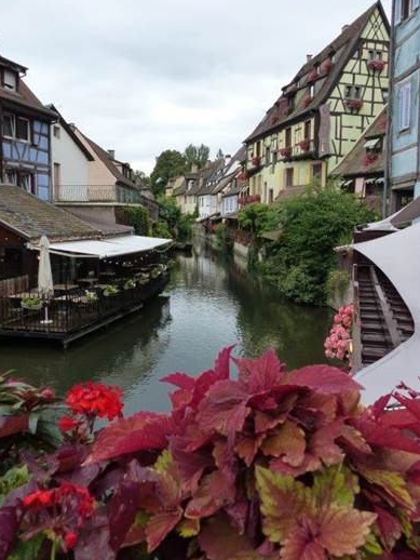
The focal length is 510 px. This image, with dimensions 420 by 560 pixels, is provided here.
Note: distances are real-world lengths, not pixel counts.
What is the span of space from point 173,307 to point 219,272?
12335 millimetres

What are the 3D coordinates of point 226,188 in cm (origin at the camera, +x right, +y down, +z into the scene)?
(223, -1255, 6939)

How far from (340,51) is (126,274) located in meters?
19.4

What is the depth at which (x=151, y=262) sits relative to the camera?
27.8 meters

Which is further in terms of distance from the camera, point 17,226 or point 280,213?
point 280,213

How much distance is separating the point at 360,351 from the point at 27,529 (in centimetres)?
485

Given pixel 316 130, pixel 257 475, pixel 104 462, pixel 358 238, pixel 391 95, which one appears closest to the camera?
pixel 257 475

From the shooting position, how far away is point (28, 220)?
17390 mm

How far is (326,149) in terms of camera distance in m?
29.8

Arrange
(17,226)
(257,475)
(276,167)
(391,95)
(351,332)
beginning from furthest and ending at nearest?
1. (276,167)
2. (17,226)
3. (391,95)
4. (351,332)
5. (257,475)

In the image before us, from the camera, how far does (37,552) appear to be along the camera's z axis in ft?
3.94

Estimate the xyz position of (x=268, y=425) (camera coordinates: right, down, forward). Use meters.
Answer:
(0.13, 0.33, 1.17)

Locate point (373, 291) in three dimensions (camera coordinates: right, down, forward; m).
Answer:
(2.88, 0.20, 8.98)

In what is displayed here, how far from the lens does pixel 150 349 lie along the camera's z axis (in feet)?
46.6

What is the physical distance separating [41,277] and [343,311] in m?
9.55

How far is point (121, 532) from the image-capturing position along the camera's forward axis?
1.18 metres

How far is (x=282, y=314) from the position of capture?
65.2 feet

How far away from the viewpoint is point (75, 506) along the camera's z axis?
3.96 feet

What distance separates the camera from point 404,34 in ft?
40.6

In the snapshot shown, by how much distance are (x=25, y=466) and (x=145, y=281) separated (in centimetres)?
1888

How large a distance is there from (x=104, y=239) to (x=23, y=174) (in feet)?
15.5

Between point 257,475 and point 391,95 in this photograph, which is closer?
point 257,475

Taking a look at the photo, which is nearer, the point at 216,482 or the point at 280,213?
the point at 216,482
